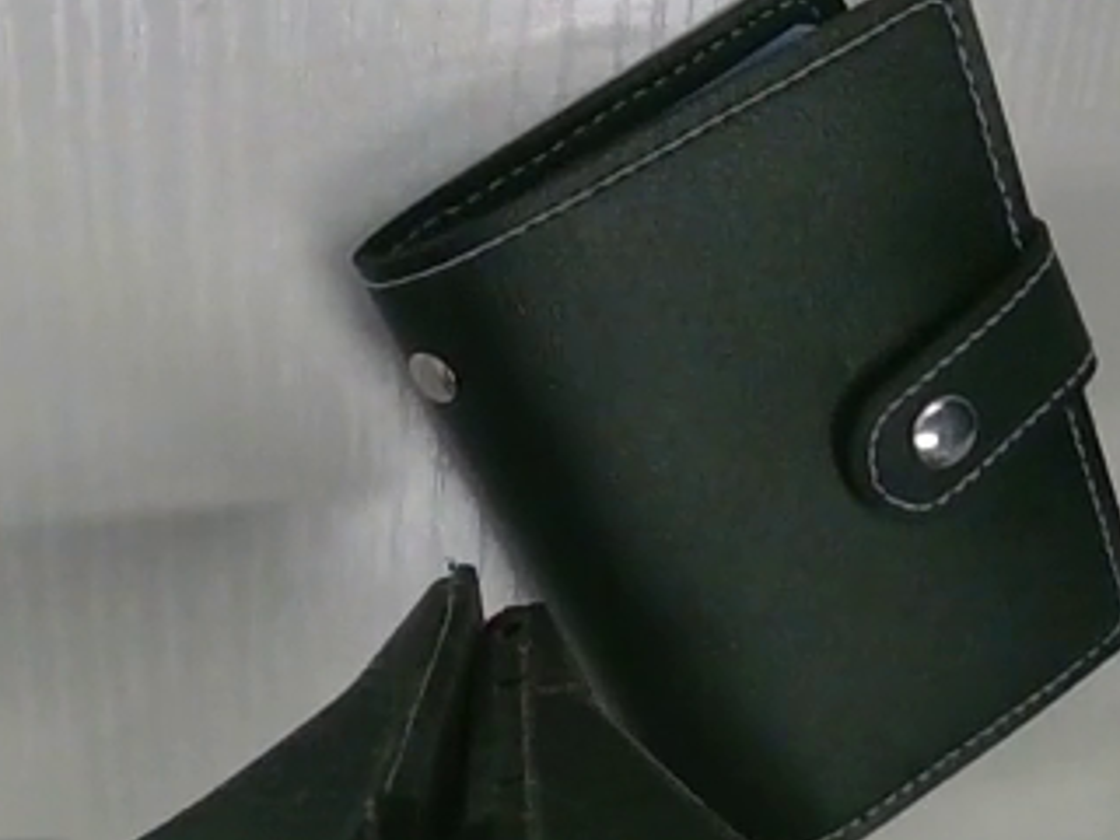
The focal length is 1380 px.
Width-wise, the black bifold card holder located at [740, 337] comes in at 79 millimetres.
The image puts the black bifold card holder located at [740, 337] at a depth of 164 millimetres.
